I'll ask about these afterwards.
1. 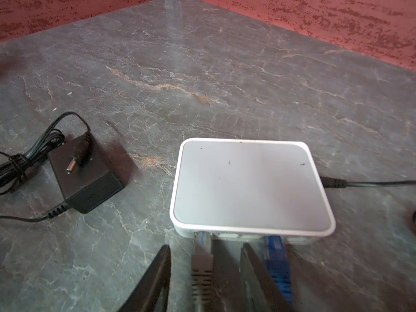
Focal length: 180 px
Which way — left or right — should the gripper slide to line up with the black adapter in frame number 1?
left
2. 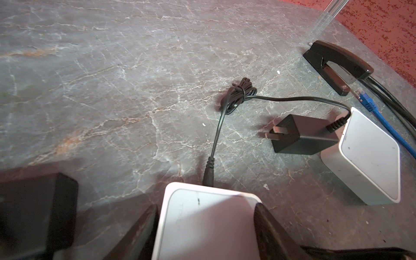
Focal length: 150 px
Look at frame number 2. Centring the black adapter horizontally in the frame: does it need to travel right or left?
left
